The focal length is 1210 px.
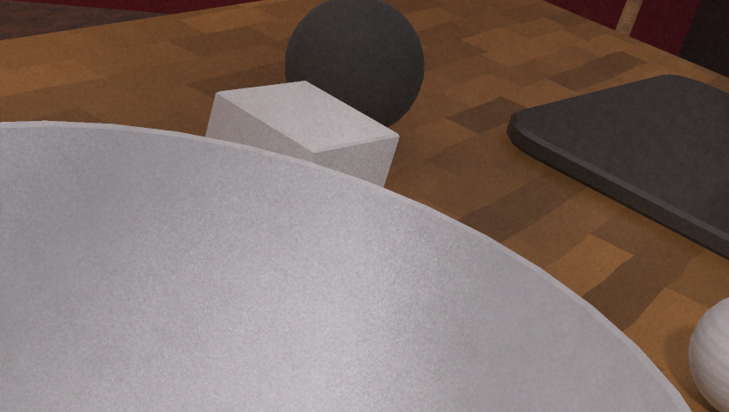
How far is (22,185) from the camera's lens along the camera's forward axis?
27.7 cm

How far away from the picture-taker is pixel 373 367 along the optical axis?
294mm

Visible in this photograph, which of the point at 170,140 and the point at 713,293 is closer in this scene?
the point at 170,140

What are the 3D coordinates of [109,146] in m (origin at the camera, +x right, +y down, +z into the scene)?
(-0.061, -0.014, 0.286)

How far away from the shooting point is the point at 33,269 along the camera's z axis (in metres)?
0.28

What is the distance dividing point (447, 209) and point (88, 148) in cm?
19.9

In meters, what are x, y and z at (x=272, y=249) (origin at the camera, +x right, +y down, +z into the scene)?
(-0.023, 0.011, 0.301)

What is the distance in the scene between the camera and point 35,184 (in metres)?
0.28

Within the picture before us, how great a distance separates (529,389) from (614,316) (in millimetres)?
147

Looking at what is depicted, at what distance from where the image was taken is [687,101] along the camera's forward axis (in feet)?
2.15

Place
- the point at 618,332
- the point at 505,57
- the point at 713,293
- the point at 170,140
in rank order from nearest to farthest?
the point at 618,332
the point at 170,140
the point at 713,293
the point at 505,57

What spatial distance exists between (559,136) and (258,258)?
270 millimetres

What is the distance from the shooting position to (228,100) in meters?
0.34

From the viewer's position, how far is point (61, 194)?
11.15 inches

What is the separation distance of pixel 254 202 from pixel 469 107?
289mm

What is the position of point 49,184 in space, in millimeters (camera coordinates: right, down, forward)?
(-74, -5, 281)

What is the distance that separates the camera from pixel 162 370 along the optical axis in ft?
0.95

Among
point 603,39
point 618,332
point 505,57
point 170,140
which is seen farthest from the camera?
point 603,39

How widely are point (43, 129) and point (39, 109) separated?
16.6cm

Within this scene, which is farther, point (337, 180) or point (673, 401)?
point (337, 180)

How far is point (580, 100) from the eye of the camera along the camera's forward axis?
601 millimetres

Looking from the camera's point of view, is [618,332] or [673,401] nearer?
[673,401]

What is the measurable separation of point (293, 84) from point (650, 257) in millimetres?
182
